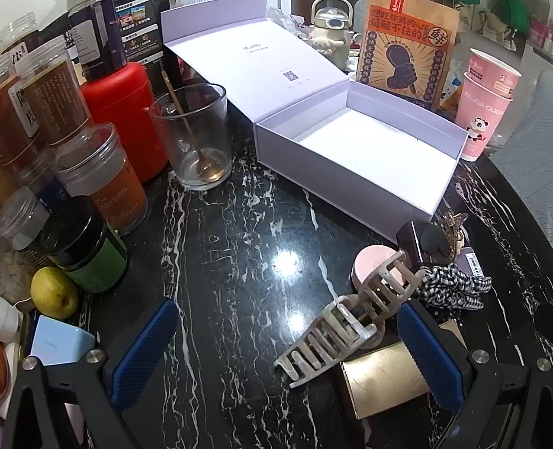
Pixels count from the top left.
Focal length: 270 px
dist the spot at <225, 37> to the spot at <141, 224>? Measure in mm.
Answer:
Approximately 318 millimeters.
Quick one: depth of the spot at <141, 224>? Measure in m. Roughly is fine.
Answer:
0.29 meters from the camera.
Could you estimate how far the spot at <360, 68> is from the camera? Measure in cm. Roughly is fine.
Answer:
Somewhere near 37 centimeters.
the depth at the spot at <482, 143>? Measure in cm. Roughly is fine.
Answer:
It's about 31 centimeters away.
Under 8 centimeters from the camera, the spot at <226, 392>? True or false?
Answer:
false
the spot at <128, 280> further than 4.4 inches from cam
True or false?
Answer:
true
